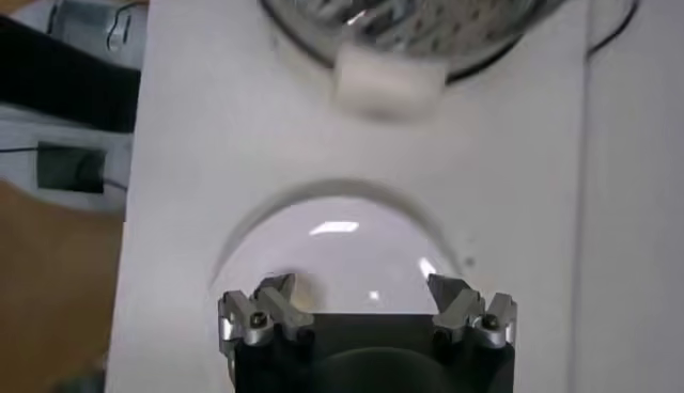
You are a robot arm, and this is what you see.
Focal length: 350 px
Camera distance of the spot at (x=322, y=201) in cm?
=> Its depth is about 41.5 cm.
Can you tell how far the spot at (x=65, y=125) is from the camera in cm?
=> That's 89.3 cm.
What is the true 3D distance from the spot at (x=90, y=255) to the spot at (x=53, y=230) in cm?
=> roughly 13.5 cm
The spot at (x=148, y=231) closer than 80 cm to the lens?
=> Yes
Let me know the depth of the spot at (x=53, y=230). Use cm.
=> 108.1 cm.
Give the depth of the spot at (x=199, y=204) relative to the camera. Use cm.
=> 43.3 cm.
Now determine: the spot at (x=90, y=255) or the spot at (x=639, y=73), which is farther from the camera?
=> The spot at (x=90, y=255).
